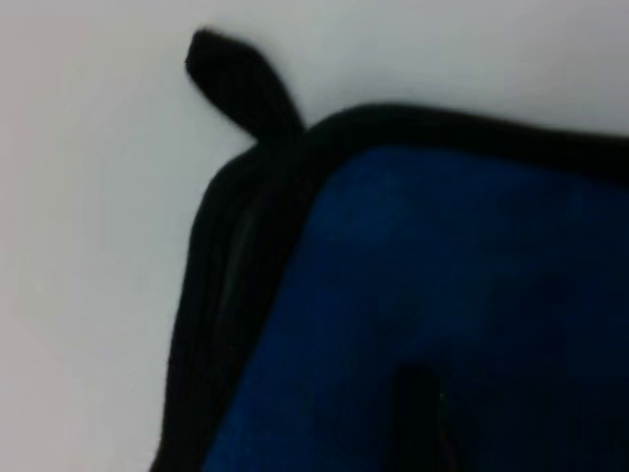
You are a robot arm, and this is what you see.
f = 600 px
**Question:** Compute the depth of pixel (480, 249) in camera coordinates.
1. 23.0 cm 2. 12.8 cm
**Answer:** 2

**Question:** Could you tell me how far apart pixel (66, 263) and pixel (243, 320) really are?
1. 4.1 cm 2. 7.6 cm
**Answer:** 1

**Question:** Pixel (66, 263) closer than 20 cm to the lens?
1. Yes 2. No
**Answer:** 1

